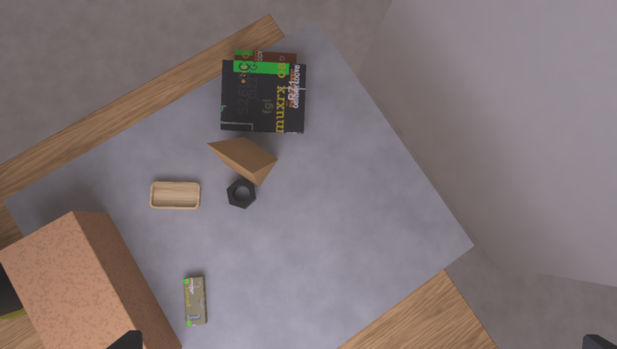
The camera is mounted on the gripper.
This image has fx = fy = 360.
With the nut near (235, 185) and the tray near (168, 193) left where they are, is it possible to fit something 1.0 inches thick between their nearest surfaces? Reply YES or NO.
YES
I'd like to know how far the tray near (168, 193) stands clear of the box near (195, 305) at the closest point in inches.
3.8
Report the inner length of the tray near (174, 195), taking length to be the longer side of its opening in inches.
2.5
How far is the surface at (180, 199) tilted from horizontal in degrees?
0
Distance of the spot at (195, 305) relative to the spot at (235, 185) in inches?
6.8
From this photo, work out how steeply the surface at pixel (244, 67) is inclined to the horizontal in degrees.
10
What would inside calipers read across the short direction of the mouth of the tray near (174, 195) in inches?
1.3
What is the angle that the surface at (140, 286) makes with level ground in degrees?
90
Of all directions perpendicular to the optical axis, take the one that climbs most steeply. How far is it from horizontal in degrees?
9
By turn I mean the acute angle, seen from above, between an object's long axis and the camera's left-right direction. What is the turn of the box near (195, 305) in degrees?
84
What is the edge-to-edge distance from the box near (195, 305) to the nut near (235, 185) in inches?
4.2
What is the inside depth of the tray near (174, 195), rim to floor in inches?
0.3
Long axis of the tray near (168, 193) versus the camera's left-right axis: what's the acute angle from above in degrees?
1
